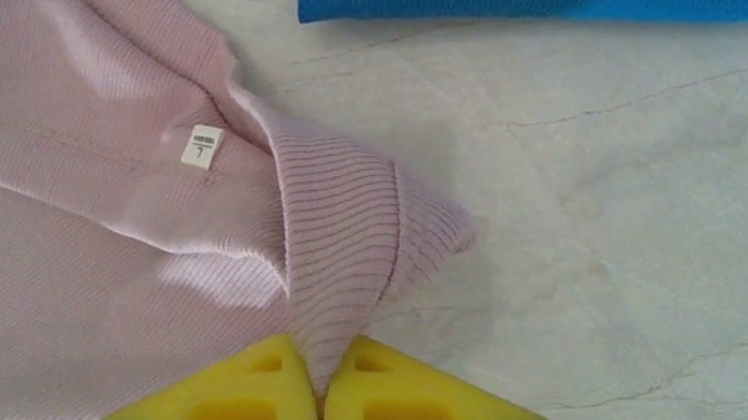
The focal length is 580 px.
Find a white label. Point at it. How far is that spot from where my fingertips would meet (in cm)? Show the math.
Where the fingertips would meet: pixel (319, 366), depth ≈ 9.3 cm
White label: pixel (203, 146), depth ≈ 17.1 cm
Forward = object depth - fingertip depth = 17.1 - 9.3 = 7.8 cm
Right of the fingertips ≈ -3.3 cm
Down from the fingertips ≈ -3.6 cm
Total distance = sqrt(forward^2 + right^2 + down^2) = sqrt(7.8^2 + (-3.3)^2 + (-3.6)^2) = 9.2 cm
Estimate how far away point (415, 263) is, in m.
0.107
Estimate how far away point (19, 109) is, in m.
0.187
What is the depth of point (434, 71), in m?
0.177
